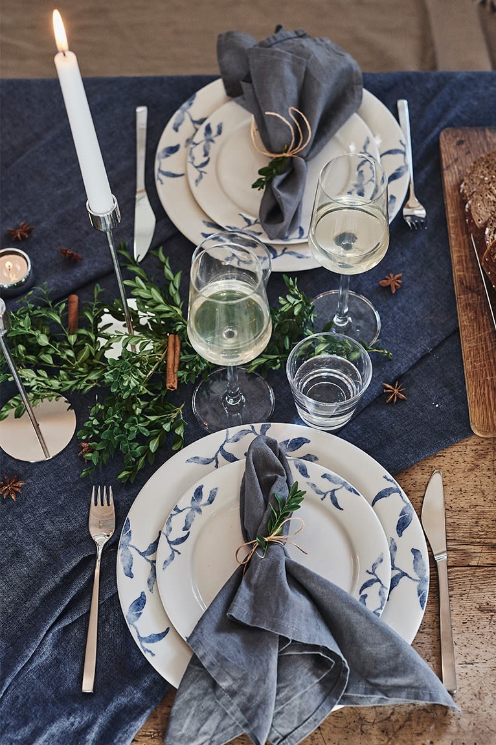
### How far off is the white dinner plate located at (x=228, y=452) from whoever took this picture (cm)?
~103.0 cm.

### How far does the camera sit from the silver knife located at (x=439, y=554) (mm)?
~992 mm.

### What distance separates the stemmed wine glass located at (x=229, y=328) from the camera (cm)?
~96.4 cm.

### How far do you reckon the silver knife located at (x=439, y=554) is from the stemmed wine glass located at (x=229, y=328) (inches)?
~10.8 in.

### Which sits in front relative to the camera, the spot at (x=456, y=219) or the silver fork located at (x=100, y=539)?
The silver fork located at (x=100, y=539).

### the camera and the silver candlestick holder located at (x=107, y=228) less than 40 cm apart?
Nope.

